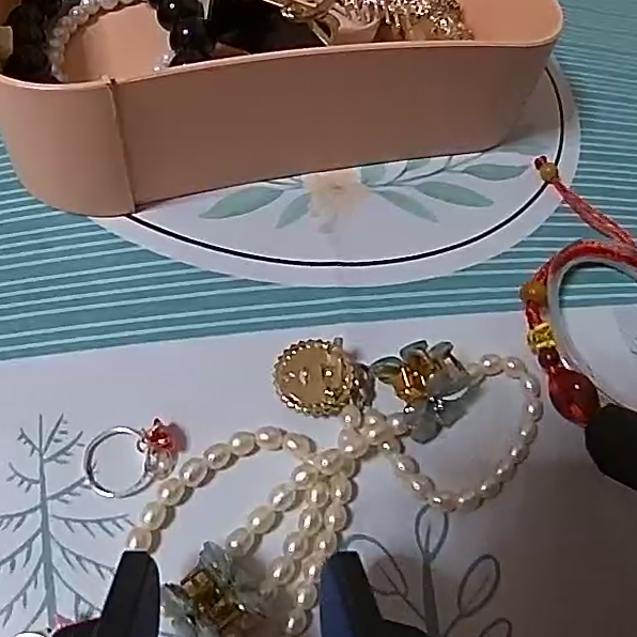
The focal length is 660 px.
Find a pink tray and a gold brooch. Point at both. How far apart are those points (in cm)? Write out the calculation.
Pink tray: pixel (319, 131), depth ≈ 17.1 cm
Gold brooch: pixel (317, 377), depth ≈ 15.8 cm
Gap across the image ≈ 7.0 cm
Depth gap = 17.1 - 15.8 = 1.3 cm
Total distance = sqrt(gap across the image^2 + depth gap^2) = sqrt(7.0^2 + 1.3^2) = 7.1 cm
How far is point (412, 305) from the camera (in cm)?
17.1
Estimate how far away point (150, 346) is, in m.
0.167
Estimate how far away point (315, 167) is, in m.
0.186
